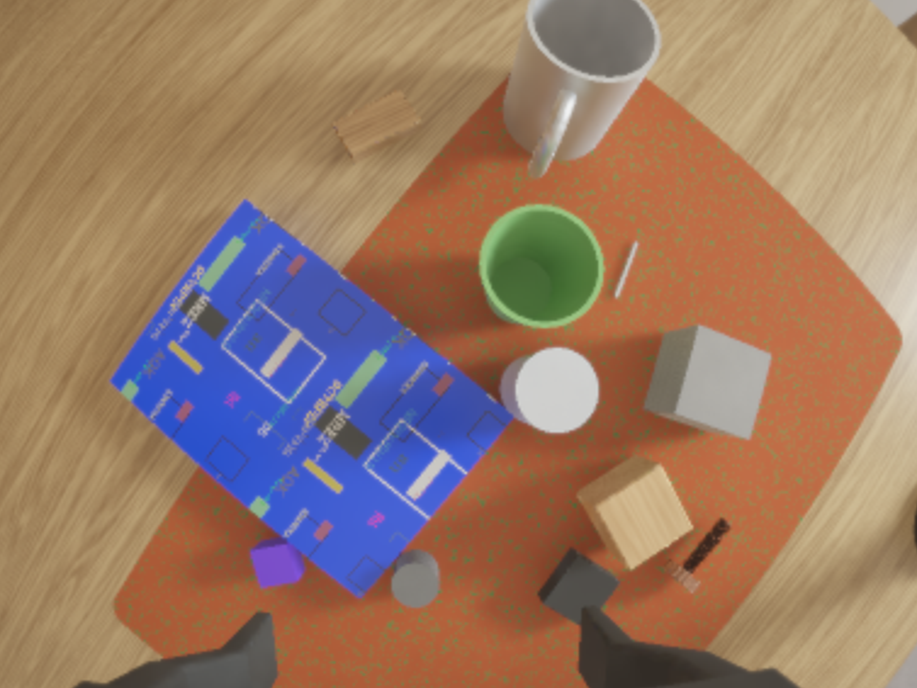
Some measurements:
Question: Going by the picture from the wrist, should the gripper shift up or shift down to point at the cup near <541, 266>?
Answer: up

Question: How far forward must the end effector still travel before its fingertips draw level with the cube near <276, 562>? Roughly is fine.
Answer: about 22 cm

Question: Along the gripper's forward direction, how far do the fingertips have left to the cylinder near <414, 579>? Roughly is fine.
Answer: about 21 cm

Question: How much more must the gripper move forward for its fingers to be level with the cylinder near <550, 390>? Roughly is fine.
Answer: about 17 cm

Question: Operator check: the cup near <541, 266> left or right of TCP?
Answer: right

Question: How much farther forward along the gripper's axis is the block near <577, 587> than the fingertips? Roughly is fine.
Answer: about 22 cm

